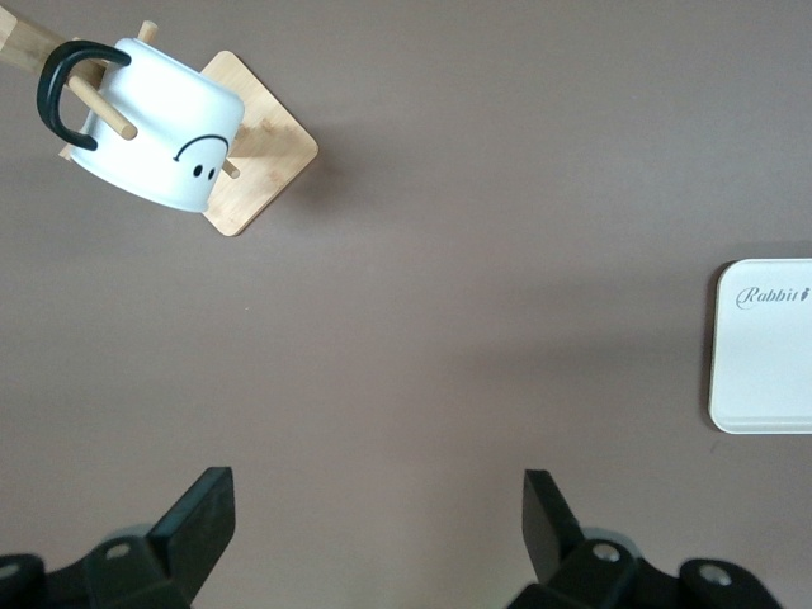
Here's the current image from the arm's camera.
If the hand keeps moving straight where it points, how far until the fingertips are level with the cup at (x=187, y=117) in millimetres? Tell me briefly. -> Roughly 168 mm.
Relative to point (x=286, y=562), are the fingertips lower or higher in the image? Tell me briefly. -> In the image, the fingertips appear higher than point (x=286, y=562).
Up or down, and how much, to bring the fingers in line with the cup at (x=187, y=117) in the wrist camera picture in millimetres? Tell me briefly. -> Just 173 mm up.
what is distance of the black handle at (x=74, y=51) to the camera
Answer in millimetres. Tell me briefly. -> Looks like 288 mm.
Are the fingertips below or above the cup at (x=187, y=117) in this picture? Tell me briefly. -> In the picture, the fingertips are below the cup at (x=187, y=117).
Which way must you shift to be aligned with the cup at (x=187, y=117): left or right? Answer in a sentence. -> The answer is left.
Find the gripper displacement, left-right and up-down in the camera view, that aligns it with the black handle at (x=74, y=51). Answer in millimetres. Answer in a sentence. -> Jog 188 mm to the left and 203 mm up.
